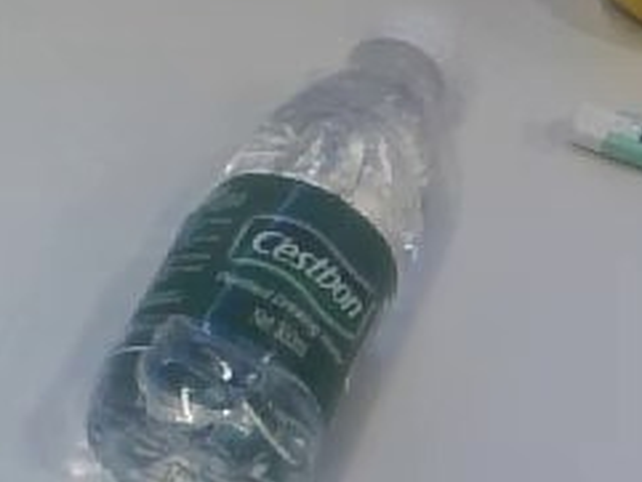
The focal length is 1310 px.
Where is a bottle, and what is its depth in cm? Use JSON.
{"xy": [217, 395], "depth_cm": 32.5}
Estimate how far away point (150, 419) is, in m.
0.331
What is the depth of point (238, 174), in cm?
37.3
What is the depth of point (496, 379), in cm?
38.6
